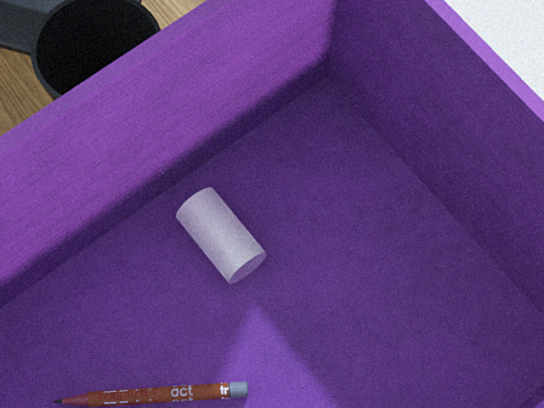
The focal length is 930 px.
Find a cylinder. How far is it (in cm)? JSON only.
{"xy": [220, 235], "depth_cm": 56.4}
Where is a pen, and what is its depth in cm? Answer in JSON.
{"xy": [159, 394], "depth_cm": 55.0}
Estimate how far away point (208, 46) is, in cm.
48.4
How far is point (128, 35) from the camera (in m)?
0.563
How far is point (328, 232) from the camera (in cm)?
59.6
